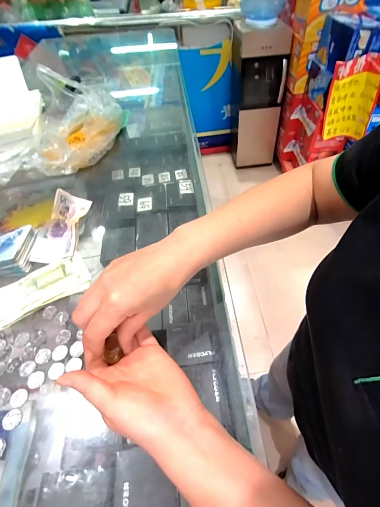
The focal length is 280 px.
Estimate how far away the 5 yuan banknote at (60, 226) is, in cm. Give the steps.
Edges: (74, 196), (46, 264)
Physical size ≈ 12.4 cm
Size in pixels = √((74 − 46)² + (264 − 196)²) = 74 px
Distance from the camera = focal length × physical size ÷ size in pixels = 280 × 12.4 ÷ 74 = 46.9 cm
